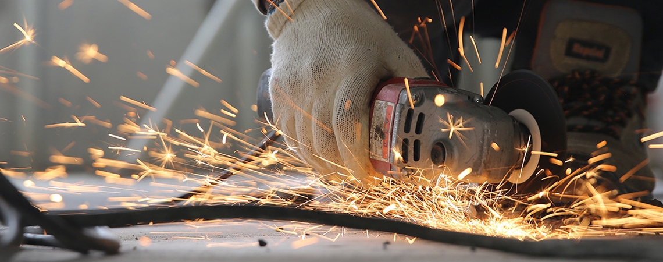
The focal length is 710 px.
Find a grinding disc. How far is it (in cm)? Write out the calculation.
Location: (541, 119)
Opposite edges: (517, 71), (553, 180)
Apparent span = √((553 - 517)² + (180 - 71)²) = 115 px
Physical span ≈ 9.8 cm
Depth = focal length × physical span / apparent span = 710 × 9.8 / 115 = 60.5 cm
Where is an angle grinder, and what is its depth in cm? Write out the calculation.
Location: (462, 131)
Opposite edges: (260, 114), (565, 136)
Apparent span = √((565 - 260)² + (136 - 114)²) = 306 px
Physical span ≈ 25.7 cm
Depth = focal length × physical span / apparent span = 710 × 25.7 / 306 = 59.6 cm
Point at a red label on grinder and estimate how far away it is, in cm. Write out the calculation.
Location: (381, 130)
Opposite edges: (379, 160), (383, 101)
Apparent span = √((383 - 379)² + (160 - 101)²) = 59 px
Physical span ≈ 5.2 cm
Depth = focal length × physical span / apparent span = 710 × 5.2 / 59 = 62.6 cm
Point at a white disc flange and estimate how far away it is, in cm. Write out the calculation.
Location: (535, 147)
Opposite edges: (524, 181), (529, 112)
Apparent span = √((529 - 524)² + (181 - 112)²) = 69 px
Physical span ≈ 5.9 cm
Depth = focal length × physical span / apparent span = 710 × 5.9 / 69 = 60.7 cm
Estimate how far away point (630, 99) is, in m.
0.729
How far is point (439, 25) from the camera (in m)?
0.847
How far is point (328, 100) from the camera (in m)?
0.677
